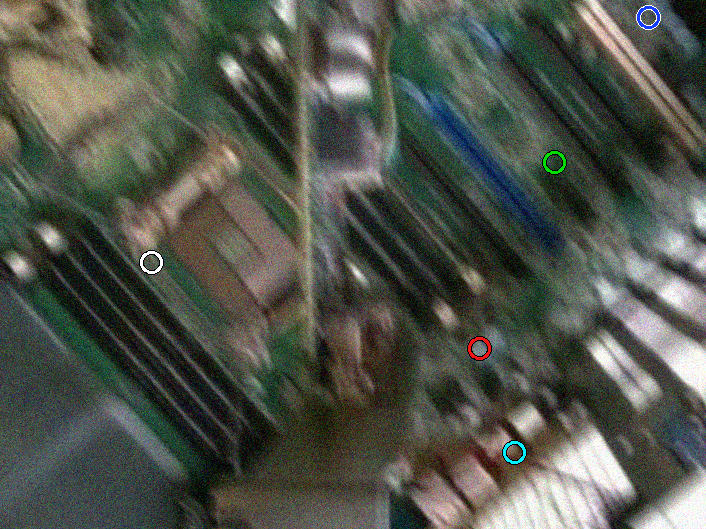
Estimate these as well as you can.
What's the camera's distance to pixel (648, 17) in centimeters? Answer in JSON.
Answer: {"value_cm": 36.8}
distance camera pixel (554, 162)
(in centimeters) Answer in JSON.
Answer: {"value_cm": 38.3}
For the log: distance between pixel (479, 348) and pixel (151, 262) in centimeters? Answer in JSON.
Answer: {"value_cm": 16.2}
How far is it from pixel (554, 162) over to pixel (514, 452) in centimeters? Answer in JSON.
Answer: {"value_cm": 13.8}
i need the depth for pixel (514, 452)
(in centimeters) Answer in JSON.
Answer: {"value_cm": 39.0}
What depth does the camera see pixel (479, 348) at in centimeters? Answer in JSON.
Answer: {"value_cm": 39.0}
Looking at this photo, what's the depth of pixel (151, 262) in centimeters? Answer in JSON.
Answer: {"value_cm": 40.3}
